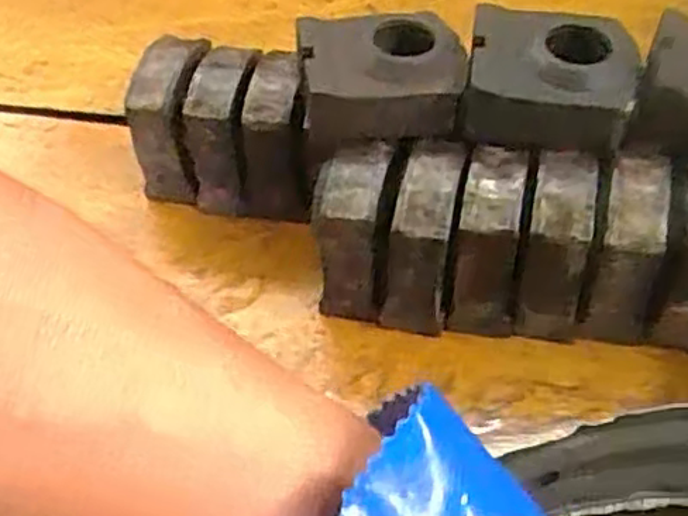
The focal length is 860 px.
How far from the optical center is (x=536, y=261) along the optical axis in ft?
2.99

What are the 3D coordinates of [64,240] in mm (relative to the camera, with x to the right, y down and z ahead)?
(-77, -5, 238)

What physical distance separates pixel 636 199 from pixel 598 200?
44 mm

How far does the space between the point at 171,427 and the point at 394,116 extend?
29.65 inches

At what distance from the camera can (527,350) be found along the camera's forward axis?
39.26 inches

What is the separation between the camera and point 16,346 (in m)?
0.22

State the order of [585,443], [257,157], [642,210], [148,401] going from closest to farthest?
[148,401]
[585,443]
[642,210]
[257,157]

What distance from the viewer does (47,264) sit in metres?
0.23

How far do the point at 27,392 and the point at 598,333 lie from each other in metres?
0.83

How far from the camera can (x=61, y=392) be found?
22.4 centimetres

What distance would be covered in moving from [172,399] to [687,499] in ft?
1.13

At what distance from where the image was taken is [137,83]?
1.11m

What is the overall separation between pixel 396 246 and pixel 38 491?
713 mm

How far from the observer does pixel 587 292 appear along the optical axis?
931mm

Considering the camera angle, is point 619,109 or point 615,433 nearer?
point 615,433

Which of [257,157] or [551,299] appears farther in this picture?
[257,157]

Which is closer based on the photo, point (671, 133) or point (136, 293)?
point (136, 293)

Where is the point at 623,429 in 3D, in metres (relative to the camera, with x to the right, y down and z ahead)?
(0.135, 0.083, 0.407)

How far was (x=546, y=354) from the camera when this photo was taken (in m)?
1.00

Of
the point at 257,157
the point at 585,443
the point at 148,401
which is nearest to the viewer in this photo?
the point at 148,401

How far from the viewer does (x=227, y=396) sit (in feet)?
0.80

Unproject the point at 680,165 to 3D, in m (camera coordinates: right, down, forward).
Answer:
(0.366, -0.100, 0.926)

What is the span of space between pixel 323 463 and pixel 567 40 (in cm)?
82.8
